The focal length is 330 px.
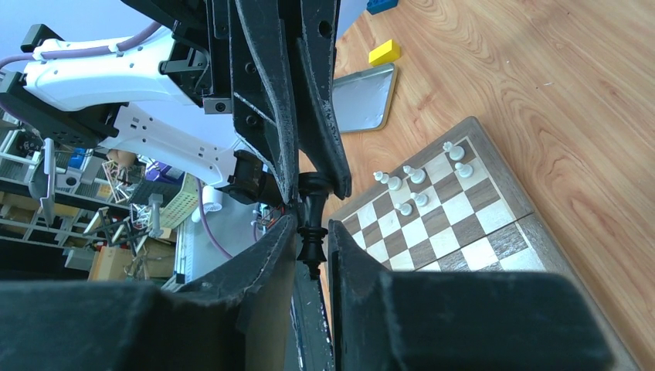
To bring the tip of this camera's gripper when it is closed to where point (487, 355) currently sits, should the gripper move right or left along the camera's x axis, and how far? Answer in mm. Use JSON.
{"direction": "right", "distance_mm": 21}

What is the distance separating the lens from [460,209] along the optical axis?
37.8cm

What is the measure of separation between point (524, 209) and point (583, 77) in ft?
0.522

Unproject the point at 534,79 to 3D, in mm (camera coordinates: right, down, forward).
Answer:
(248, -123, 388)

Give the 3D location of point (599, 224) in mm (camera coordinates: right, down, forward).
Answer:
(253, 37, 302)

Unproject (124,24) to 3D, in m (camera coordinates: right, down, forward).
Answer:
(-0.401, -0.320, 0.659)

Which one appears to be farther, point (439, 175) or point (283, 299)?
point (439, 175)

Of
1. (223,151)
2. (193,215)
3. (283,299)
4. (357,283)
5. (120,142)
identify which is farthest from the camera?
(193,215)

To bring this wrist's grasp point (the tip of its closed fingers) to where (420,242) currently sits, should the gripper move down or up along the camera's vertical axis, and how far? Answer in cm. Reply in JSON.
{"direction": "down", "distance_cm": 5.3}

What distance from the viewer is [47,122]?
38.1 centimetres

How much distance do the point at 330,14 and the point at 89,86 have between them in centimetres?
30.5

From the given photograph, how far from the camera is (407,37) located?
573 mm

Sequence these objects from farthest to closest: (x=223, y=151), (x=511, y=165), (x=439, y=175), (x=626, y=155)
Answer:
1. (x=223, y=151)
2. (x=439, y=175)
3. (x=511, y=165)
4. (x=626, y=155)

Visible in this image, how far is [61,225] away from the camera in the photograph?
403.3 centimetres

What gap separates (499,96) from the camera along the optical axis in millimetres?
414

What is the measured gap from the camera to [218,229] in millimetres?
882

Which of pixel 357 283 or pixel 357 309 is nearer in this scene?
pixel 357 309

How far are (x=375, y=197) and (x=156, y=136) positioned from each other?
33.1 cm

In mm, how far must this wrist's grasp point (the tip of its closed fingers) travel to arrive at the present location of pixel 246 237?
646

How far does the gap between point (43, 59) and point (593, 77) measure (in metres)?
0.577

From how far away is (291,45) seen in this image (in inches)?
6.15

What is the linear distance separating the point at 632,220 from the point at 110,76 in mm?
496

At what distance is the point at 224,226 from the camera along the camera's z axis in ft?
2.830

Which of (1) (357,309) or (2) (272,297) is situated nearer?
(1) (357,309)

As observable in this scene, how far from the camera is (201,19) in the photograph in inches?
9.52

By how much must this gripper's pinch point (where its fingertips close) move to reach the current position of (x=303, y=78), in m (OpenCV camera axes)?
(-0.003, -0.067, 0.004)

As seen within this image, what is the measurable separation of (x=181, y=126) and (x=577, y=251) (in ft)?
2.849
